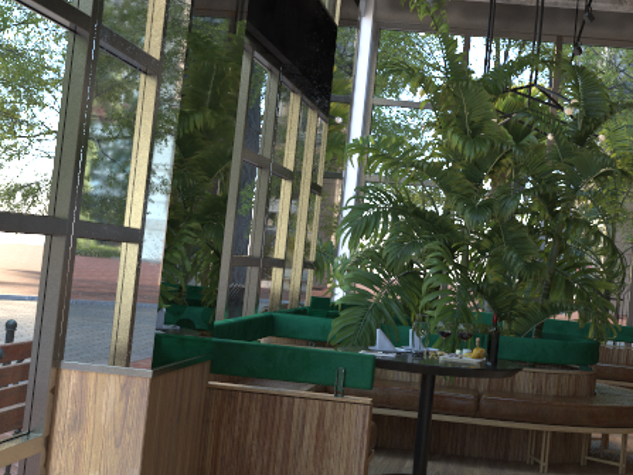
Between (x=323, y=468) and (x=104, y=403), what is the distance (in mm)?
1308

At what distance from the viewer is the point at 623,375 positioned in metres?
12.2

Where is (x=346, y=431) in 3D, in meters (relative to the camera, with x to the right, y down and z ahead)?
(0.15, 0.91, 5.96)

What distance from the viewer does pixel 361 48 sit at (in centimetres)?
1305

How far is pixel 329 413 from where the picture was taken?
5.97 meters

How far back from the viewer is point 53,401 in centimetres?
513

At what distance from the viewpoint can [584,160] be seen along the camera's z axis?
30.1 feet

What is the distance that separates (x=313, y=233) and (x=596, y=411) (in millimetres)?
2339

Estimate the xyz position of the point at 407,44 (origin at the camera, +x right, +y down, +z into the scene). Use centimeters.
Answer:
(96, -205, 1324)

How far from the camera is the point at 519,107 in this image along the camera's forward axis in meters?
13.0

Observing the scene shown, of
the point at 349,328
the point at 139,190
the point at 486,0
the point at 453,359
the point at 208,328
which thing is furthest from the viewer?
the point at 486,0

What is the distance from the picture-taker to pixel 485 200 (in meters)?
8.92

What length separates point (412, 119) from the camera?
13.2 metres

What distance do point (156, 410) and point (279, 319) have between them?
147 inches

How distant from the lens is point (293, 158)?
29.7ft

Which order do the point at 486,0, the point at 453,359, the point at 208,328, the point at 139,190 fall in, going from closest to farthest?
the point at 139,190 < the point at 208,328 < the point at 453,359 < the point at 486,0

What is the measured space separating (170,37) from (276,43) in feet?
11.0

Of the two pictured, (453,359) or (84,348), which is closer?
(84,348)

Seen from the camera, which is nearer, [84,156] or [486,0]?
[84,156]

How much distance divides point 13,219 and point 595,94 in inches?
236

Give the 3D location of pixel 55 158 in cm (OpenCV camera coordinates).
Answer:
(-102, -32, 503)

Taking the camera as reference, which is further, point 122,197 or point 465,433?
point 465,433

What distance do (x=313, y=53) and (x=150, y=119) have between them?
4.11m
